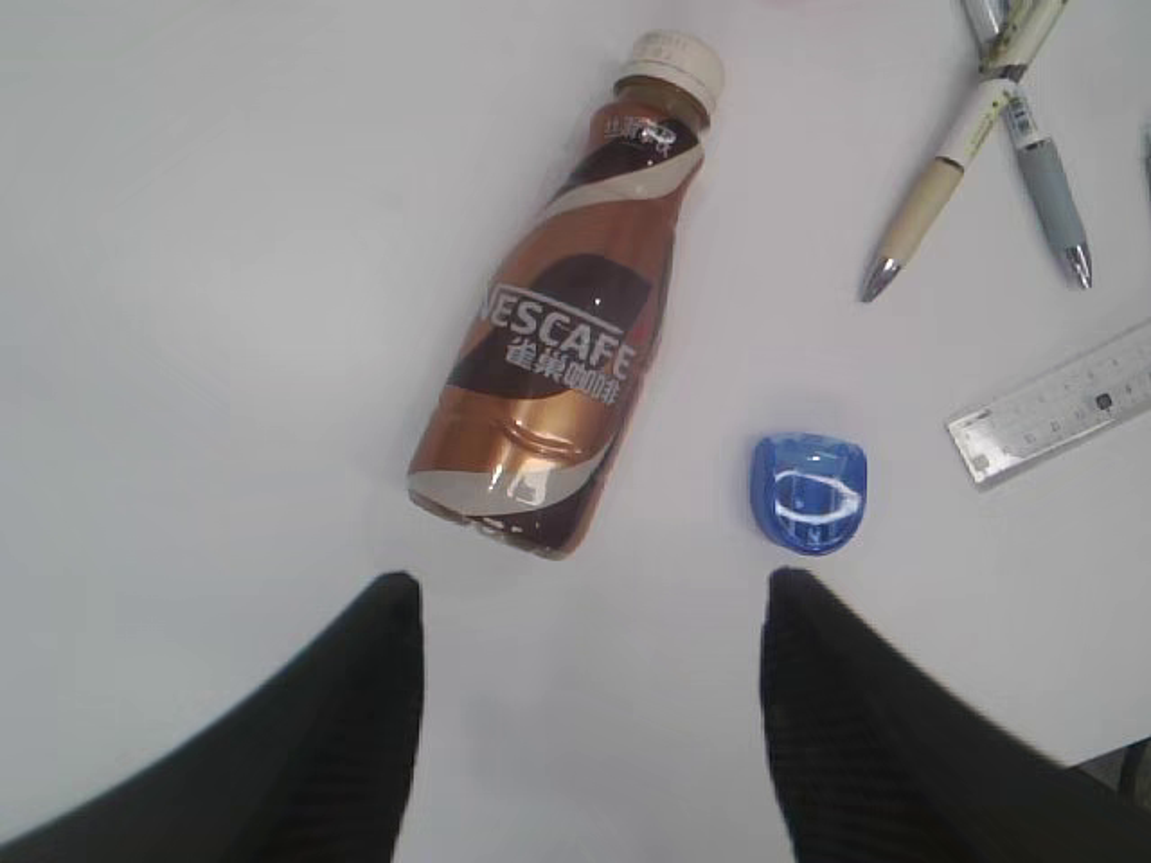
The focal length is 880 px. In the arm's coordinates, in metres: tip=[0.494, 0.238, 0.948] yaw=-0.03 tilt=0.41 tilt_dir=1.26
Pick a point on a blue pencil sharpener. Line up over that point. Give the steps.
Blue pencil sharpener: at (810, 477)
Going straight down, the gripper lands at: (532, 524)
Offset right in the picture ≈ 0.095 m
Offset up in the picture ≈ 0.011 m
Picture right, in the arm's axes = (cos(yaw), sin(yaw)) = (cos(-0.03), sin(-0.03)) = (1.000, -0.030)
Picture up, in the arm's axes = (-sin(yaw), cos(yaw)) = (0.030, 1.000)
Move = offset right × picture right + offset up × picture up = 0.095 × (1.000, -0.030) + 0.011 × (0.030, 1.000) = (0.095, 0.008) m
Goal = tip + move = (0.494, 0.238) + (0.095, 0.008) = (0.589, 0.246) m
Distance to move = √(0.095² + 0.008²) = 0.095 m
Lined up to begin with (within 0.02 m)? 0.095 ≥ 0.02, so no
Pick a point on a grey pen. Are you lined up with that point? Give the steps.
Grey pen: at (1040, 166)
Going straight down, the gripper lands at: (532, 524)
Offset right in the picture ≈ 0.183 m
Offset up in the picture ≈ 0.122 m
Picture right, in the arm's axes = (cos(yaw), sin(yaw)) = (cos(-0.03), sin(-0.03)) = (1.000, -0.030)
Picture up, in the arm's axes = (-sin(yaw), cos(yaw)) = (0.030, 1.000)
Move = offset right × picture right + offset up × picture up = 0.183 × (1.000, -0.030) + 0.122 × (0.030, 1.000) = (0.187, 0.117) m
Goal = tip + move = (0.494, 0.238) + (0.187, 0.117) = (0.681, 0.355) m
Distance to move = √(0.187² + 0.117²) = 0.221 m
Lined up (within 0.02 m)? 0.221 ≥ 0.02, so no
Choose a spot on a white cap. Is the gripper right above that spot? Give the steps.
White cap: at (666, 54)
Going straight down, the gripper lands at: (532, 524)
Offset right in the picture ≈ 0.041 m
Offset up in the picture ≈ 0.142 m
Picture right, in the arm's axes = (cos(yaw), sin(yaw)) = (cos(-0.03), sin(-0.03)) = (1.000, -0.030)
Picture up, in the arm's axes = (-sin(yaw), cos(yaw)) = (0.030, 1.000)
Move = offset right × picture right + offset up × picture up = 0.041 × (1.000, -0.030) + 0.142 × (0.030, 1.000) = (0.045, 0.141) m
Goal = tip + move = (0.494, 0.238) + (0.045, 0.141) = (0.539, 0.379) m
Distance to move = √(0.045² + 0.141²) = 0.148 m
Lined up (within 0.02 m)? 0.148 ≥ 0.02, so no
